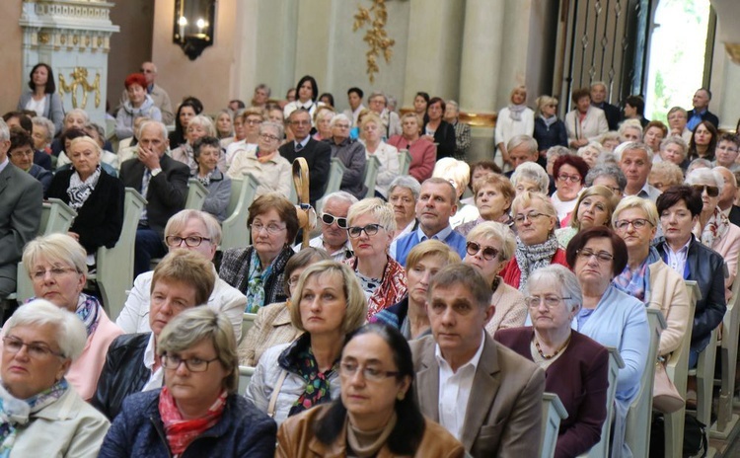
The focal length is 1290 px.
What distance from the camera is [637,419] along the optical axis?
508cm

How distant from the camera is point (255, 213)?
570 centimetres

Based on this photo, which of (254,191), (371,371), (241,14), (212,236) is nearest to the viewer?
(371,371)

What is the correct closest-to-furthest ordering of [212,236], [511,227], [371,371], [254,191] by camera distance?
1. [371,371]
2. [212,236]
3. [511,227]
4. [254,191]

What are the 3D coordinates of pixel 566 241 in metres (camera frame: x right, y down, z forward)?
(0.97, 0.06, 6.38)

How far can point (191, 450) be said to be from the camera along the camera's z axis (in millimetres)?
3480

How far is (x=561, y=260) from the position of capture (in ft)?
19.0

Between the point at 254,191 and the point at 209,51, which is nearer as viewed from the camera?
the point at 254,191

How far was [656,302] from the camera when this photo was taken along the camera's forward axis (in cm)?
561

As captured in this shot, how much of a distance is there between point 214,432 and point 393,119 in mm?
9942

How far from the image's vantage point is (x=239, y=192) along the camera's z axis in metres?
8.72

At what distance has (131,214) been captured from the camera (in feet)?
25.4

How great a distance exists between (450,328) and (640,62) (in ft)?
42.4

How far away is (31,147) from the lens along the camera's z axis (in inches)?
315

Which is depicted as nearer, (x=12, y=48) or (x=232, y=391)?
(x=232, y=391)

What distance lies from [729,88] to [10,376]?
11.5 m

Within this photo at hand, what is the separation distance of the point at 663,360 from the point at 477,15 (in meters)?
8.77

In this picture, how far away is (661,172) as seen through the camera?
8016mm

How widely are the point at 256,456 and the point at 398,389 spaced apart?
45 cm

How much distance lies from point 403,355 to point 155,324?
3.86ft

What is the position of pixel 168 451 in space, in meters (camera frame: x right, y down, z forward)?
(-0.55, 0.60, 3.49)

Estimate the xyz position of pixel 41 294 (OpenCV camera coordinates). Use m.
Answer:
(-1.17, 0.23, 4.60)

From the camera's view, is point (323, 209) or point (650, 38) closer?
point (323, 209)
